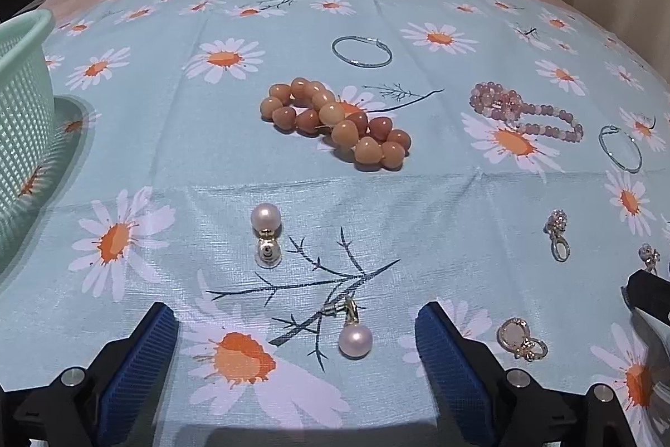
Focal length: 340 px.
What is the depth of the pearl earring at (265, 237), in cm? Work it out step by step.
True size ≈ 2.5 cm
Edges: (265, 203), (266, 268)
Size in the image = √((266 − 265)² + (268 − 203)²) = 65 px
Depth = focal length × true size / size in the image = 340 × 2.5 / 65 = 13.1 cm
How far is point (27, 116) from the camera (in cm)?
13.5
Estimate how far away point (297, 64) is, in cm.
21.3
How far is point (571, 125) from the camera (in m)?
0.184
